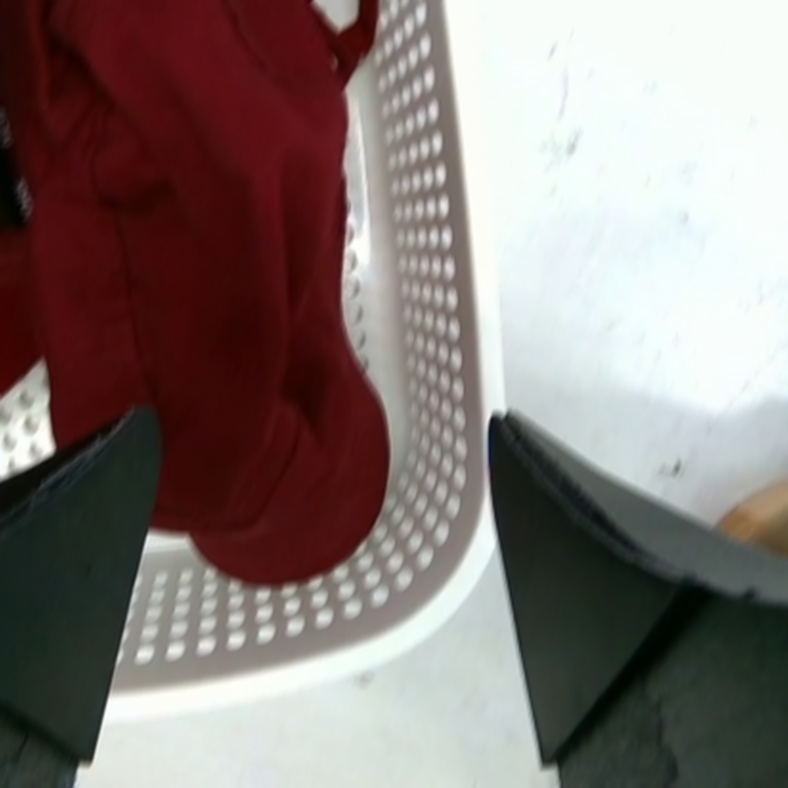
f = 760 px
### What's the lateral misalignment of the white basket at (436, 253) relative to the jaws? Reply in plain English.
Estimate: 0.036 metres to the right.

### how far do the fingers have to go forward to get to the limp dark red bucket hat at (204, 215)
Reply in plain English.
Estimated 0.061 metres.

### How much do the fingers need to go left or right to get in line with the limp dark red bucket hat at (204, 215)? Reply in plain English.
0.033 metres to the left, roughly.

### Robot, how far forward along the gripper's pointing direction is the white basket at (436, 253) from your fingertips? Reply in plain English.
I'd say 0.128 metres.

